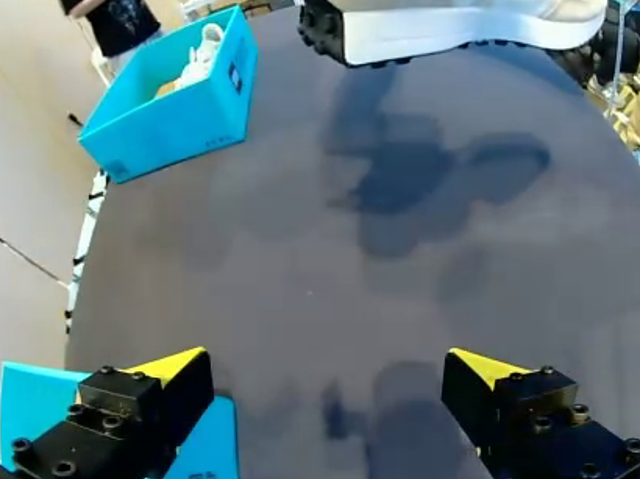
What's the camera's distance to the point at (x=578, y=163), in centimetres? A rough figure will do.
36 cm
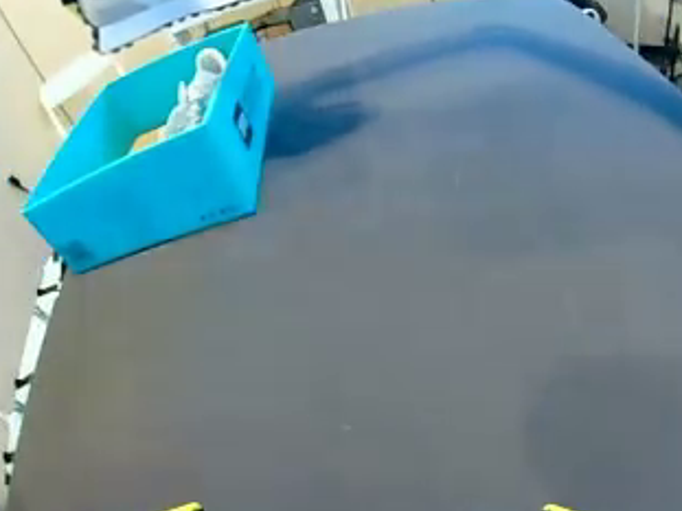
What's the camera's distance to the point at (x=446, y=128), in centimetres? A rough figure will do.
59 cm
